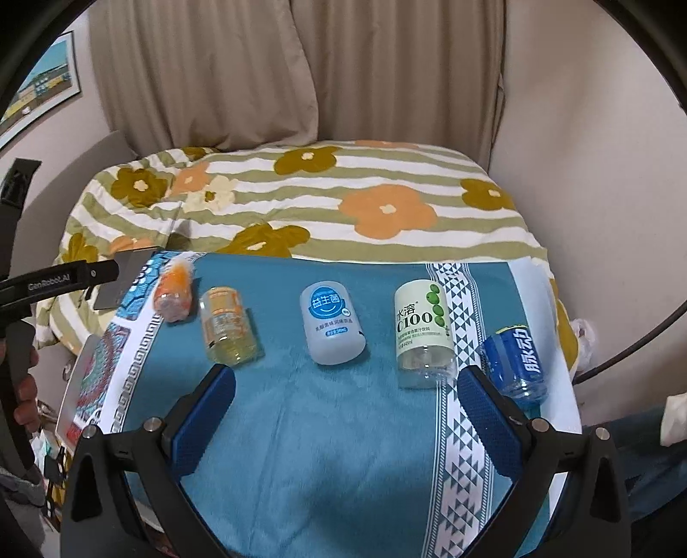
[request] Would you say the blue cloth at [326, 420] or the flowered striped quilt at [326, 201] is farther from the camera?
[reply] The flowered striped quilt is further.
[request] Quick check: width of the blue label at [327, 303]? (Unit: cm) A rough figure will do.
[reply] roughly 4 centimetres
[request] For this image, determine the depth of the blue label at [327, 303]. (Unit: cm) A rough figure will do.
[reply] That's 27 centimetres.
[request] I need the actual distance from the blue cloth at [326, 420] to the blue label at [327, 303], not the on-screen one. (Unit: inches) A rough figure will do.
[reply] My estimate is 5 inches.
